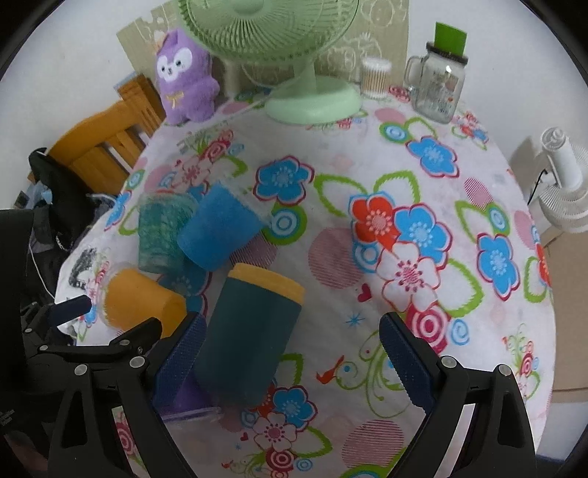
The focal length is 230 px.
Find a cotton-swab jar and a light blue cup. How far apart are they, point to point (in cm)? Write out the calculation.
Cotton-swab jar: pixel (376, 70), depth ≈ 27.7 cm
Light blue cup: pixel (223, 224), depth ≈ 19.2 cm
Difference in the image plane ≈ 35.5 cm
Depth difference = 27.7 − 19.2 = 8.5 cm
Straight-line distance = √(difference in the image plane² + depth difference²) = √(35.5² + 8.5²) = 36.5 cm
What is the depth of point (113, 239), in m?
0.284
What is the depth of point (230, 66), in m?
0.347
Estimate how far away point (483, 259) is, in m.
0.190
